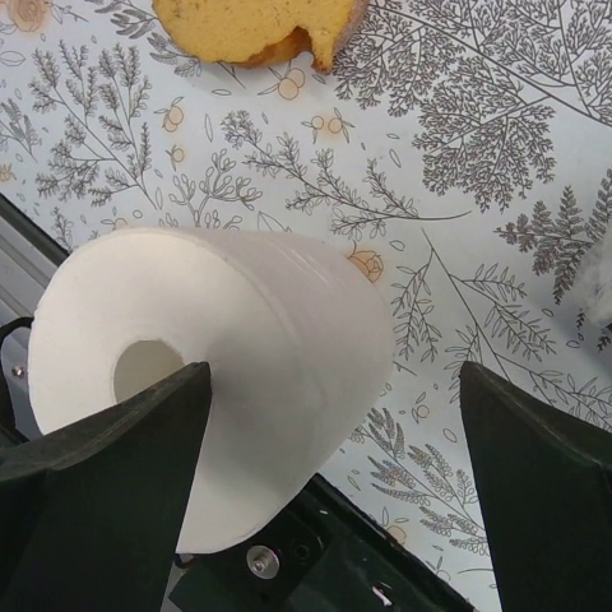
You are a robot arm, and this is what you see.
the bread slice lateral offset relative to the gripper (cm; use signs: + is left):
+4.1
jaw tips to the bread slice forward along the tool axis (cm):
15.1
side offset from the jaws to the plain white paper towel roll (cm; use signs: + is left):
+1.2
